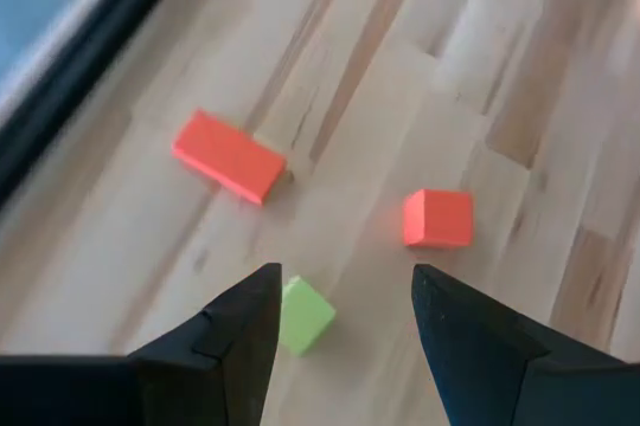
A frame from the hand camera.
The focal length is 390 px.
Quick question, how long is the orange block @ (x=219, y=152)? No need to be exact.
60 millimetres

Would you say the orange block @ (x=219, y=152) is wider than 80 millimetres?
No

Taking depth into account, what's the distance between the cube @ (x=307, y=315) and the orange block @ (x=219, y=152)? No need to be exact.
105 millimetres

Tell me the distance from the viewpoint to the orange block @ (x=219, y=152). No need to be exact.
221 millimetres

